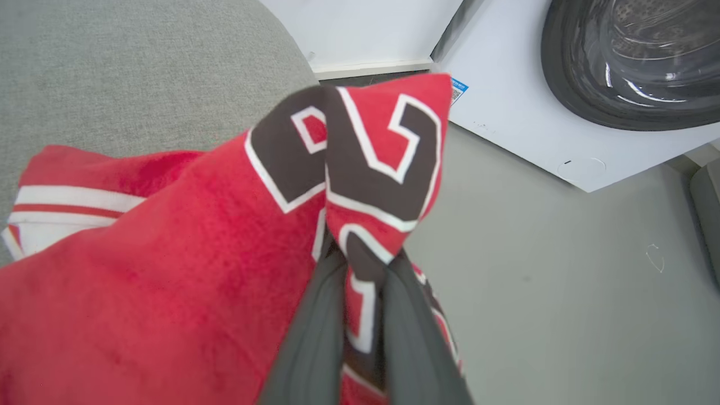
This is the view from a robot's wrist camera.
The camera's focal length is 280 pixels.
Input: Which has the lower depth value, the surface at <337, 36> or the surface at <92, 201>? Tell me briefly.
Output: The surface at <92, 201>, I think.
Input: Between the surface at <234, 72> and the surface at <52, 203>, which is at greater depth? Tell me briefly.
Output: the surface at <234, 72>
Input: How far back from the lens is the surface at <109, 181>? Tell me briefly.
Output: 11.9 centimetres.
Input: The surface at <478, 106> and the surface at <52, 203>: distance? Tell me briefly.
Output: approx 80.9 centimetres
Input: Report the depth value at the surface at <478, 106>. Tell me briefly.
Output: 73.2 centimetres from the camera.
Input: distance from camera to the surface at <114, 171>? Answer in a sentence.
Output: It's about 12.2 centimetres away.
